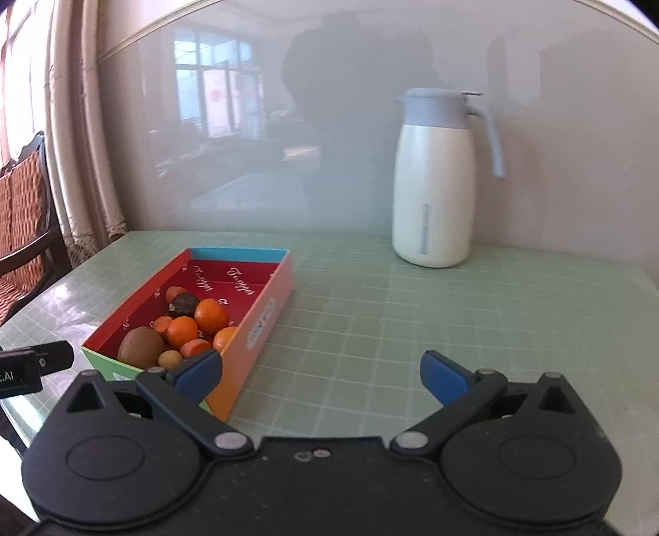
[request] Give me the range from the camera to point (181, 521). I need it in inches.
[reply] 1.3
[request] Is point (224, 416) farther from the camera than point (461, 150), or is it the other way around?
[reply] point (461, 150)
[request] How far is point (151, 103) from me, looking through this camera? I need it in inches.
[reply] 21.6
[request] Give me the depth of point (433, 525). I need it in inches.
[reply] 1.3
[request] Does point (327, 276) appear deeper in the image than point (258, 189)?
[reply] Nope
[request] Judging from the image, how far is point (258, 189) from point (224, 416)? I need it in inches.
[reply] 18.3
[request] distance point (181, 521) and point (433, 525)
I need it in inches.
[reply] 1.5
